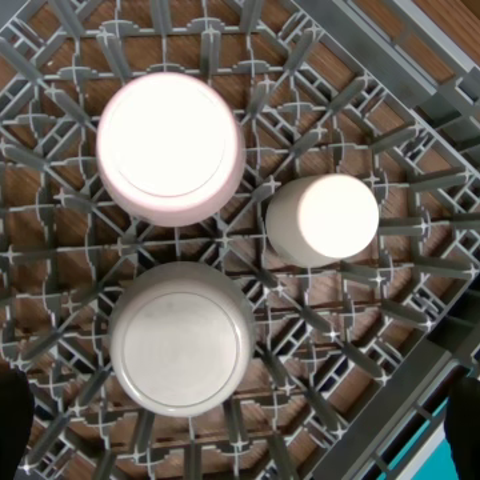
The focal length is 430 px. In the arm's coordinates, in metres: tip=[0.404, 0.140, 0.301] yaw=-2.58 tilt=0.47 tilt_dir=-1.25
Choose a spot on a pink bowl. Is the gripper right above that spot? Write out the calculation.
Pink bowl: pixel (170, 134)
Where the gripper would land: (202, 289)
Gap right in the picture ~ -0.024 m
Gap up in the picture ~ 0.108 m
Picture right, in the arm's axes = (cos(yaw), sin(yaw)) = (cos(-2.58), sin(-2.58)) = (-0.846, -0.533)
Picture up, in the arm's axes = (-sin(yaw), cos(yaw)) = (0.533, -0.846)
Move = gap right * picture right + gap up * picture up = -0.024 * (-0.846, -0.533) + 0.108 * (0.533, -0.846) = (0.078, -0.079) m
New position = tip + move = (0.404, 0.140) + (0.078, -0.079) = (0.482, 0.061) m
Length of the move = sqrt(0.078**2 + (-0.079)**2) = 0.111 m
Lined up (within 0.02 m)? 0.111 >= 0.02, so no
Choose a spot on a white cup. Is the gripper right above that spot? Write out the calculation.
White cup: pixel (324, 208)
Where the gripper would land: (202, 289)
Gap right in the picture ~ 0.080 m
Gap up in the picture ~ 0.057 m
Picture right, in the arm's axes = (cos(yaw), sin(yaw)) = (cos(-2.58), sin(-2.58)) = (-0.846, -0.533)
Picture up, in the arm's axes = (-sin(yaw), cos(yaw)) = (0.533, -0.846)
Move = gap right * picture right + gap up * picture up = 0.080 * (-0.846, -0.533) + 0.057 * (0.533, -0.846) = (-0.037, -0.091) m
New position = tip + move = (0.404, 0.140) + (-0.037, -0.091) = (0.367, 0.049) m
Length of the move = sqrt((-0.037)**2 + (-0.091)**2) = 0.098 m
Lined up (within 0.02 m)? 0.098 >= 0.02, so no
